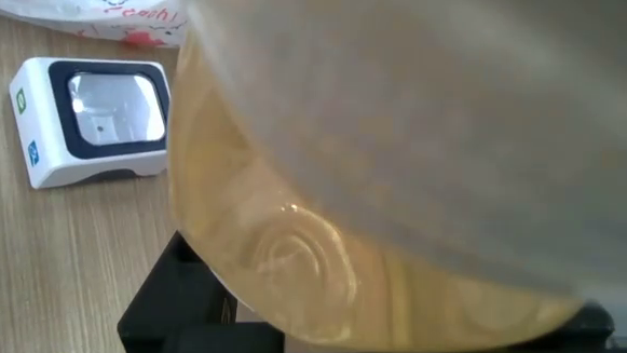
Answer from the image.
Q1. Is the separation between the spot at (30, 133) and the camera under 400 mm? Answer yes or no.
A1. yes

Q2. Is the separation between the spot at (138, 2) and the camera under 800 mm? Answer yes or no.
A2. yes

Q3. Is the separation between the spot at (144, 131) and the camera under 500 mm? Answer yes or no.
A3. yes

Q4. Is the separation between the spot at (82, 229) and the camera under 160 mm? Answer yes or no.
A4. no

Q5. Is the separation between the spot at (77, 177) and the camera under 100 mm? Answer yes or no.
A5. no

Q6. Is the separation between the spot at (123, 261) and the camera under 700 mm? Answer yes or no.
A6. yes

